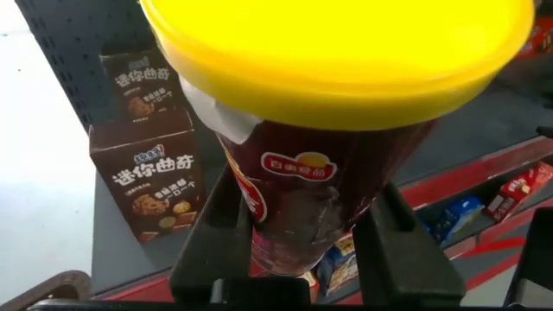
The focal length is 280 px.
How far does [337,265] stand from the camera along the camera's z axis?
53.5 centimetres

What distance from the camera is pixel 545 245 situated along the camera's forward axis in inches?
15.94

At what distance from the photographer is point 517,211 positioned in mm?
889

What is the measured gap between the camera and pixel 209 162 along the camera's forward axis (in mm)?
411

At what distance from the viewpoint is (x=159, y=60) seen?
0.417 metres
